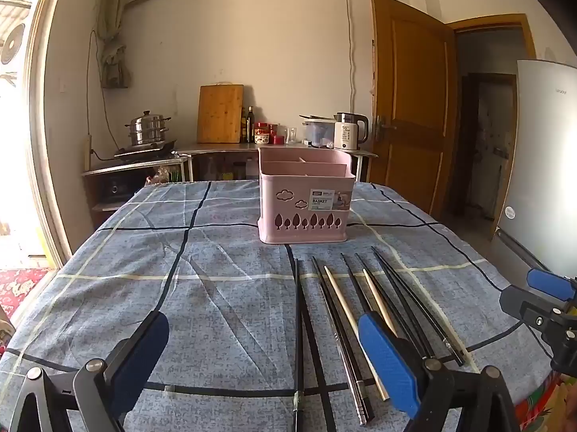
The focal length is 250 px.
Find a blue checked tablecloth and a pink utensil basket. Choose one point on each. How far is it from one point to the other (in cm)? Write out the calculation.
Blue checked tablecloth: at (148, 284), depth ≈ 28.6 cm
Pink utensil basket: at (305, 199), depth ≈ 35.8 cm
Offset in the image plane ≈ 24.2 cm
Depth offset = 35.8 - 28.6 = 7.2 cm
Straight-line distance = √(offset in the image plane² + depth offset²) = √(24.2² + 7.2²) = 25.2 cm
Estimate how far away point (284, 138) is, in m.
1.625
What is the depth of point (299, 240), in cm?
38.8
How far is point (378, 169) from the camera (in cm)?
145.5
